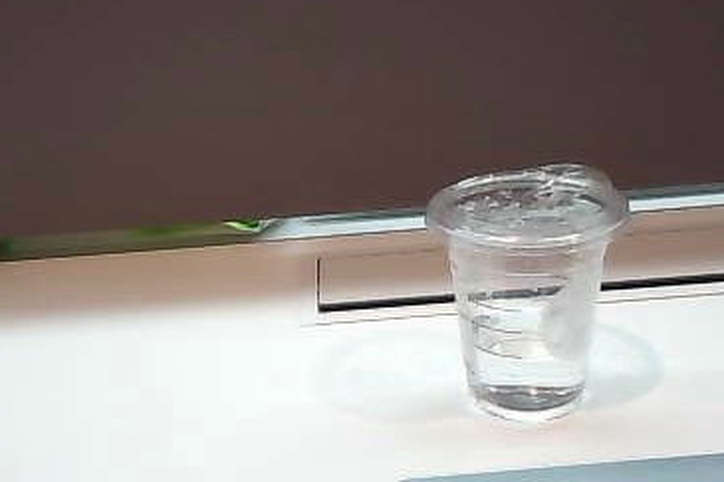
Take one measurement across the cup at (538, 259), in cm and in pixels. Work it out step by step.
Actual span ≈ 12.2 cm
Endpoints: (515, 170), (576, 405)
Span in pixels = √((576 − 515)² + (405 − 170)²) = 243 px
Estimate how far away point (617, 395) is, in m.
0.469
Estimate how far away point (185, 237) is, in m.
0.714
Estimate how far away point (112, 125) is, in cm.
65.0
